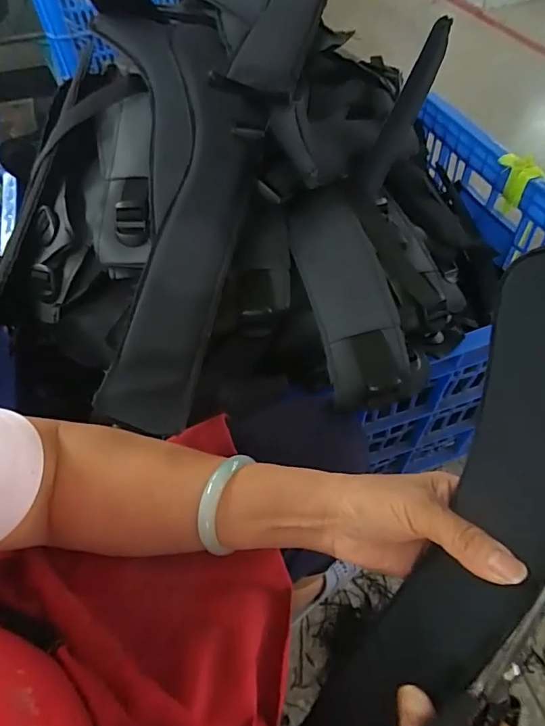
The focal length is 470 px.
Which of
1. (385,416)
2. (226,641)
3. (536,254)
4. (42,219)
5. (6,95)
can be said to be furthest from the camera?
(6,95)

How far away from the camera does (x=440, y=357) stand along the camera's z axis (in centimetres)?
52.1

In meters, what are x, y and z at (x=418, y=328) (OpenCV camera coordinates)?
(0.155, -0.037, 0.494)

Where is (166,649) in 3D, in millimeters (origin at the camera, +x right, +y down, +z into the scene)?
(-76, 207, 336)

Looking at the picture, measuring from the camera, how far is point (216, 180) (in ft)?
1.361

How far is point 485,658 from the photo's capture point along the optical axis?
24.7 cm

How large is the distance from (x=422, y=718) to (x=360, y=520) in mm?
101

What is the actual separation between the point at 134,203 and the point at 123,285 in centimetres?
7.6

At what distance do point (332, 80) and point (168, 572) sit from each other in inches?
20.66

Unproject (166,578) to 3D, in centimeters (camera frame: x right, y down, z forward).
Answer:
(-7.7, 15.6, 33.7)

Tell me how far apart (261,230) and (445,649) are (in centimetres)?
33.8

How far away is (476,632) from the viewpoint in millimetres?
257

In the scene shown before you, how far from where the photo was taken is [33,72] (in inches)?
68.11

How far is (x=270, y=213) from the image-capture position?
419 mm

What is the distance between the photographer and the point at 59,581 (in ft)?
1.097

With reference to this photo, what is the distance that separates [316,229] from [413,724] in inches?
14.14

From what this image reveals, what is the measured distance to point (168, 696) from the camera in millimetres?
331

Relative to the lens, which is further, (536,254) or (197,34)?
(197,34)

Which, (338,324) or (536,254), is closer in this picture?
(536,254)

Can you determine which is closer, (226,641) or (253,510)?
(253,510)

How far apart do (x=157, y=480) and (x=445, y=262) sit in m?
0.452

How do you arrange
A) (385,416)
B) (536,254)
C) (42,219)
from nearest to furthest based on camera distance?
(536,254), (42,219), (385,416)

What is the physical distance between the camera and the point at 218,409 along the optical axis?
41.1 centimetres
